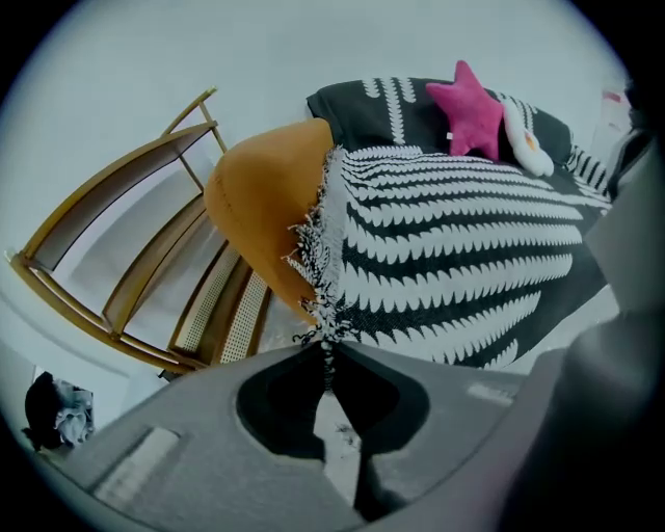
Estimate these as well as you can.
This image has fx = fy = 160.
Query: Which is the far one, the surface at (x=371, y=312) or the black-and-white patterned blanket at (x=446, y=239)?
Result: Probably the black-and-white patterned blanket at (x=446, y=239).
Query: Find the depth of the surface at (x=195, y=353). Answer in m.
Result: Its depth is about 0.509 metres.
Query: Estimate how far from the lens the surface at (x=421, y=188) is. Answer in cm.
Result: Around 27.5 centimetres.
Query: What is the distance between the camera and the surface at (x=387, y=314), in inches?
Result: 7.0 inches, roughly.
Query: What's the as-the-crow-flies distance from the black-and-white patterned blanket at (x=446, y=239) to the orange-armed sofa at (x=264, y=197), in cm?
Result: About 24.7 centimetres.
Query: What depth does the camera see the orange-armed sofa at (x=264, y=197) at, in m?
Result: I'd estimate 0.133 metres.
